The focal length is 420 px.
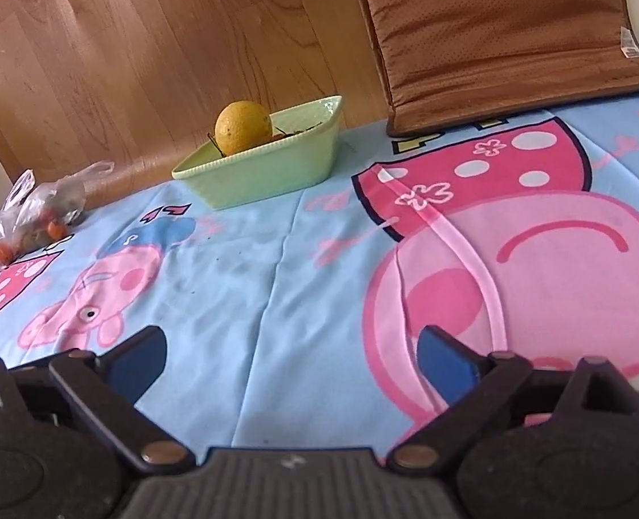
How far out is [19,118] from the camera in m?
0.618

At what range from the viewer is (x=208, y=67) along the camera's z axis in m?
0.544

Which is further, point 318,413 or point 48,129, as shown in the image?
point 48,129

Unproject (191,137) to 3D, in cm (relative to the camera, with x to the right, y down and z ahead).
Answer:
(-19.6, -18.8, 61.8)

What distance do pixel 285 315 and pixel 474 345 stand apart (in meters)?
0.110

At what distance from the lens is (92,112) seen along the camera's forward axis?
60.5cm

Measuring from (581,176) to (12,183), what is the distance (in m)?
0.942

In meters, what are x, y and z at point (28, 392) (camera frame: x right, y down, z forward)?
(-0.058, 0.028, 0.068)

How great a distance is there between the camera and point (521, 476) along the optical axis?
0.051 meters

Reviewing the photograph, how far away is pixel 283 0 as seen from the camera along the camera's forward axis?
1.568 ft

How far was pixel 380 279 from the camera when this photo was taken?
246mm

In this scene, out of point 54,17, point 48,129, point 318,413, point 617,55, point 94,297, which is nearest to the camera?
point 318,413

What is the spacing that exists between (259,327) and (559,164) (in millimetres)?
242

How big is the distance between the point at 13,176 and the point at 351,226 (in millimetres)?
775

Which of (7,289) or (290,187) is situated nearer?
(290,187)

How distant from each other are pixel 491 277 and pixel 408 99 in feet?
1.227

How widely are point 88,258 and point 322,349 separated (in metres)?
0.354

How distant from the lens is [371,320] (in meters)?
0.222

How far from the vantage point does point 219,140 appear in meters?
0.432

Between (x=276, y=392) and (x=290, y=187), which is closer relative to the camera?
(x=276, y=392)

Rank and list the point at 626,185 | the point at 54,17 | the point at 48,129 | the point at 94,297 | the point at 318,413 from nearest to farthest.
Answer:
the point at 318,413, the point at 626,185, the point at 94,297, the point at 54,17, the point at 48,129

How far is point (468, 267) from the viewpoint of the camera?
0.227 m

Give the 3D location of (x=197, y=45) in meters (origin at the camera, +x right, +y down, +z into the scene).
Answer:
(-0.166, -0.295, 0.521)
